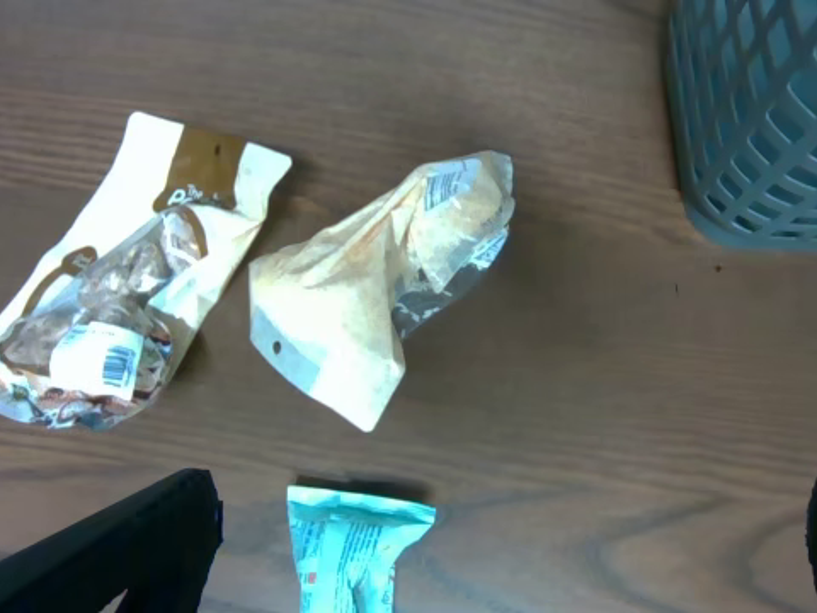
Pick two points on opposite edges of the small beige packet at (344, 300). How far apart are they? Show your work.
Physical size ≈ 17.0 cm
Edge pixels: (287, 380), (443, 163)
Apparent size = √((443 - 287)² + (380 - 163)²) = 267 px
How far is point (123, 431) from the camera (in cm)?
33.6
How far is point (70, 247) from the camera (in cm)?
36.3
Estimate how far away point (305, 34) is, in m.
0.443
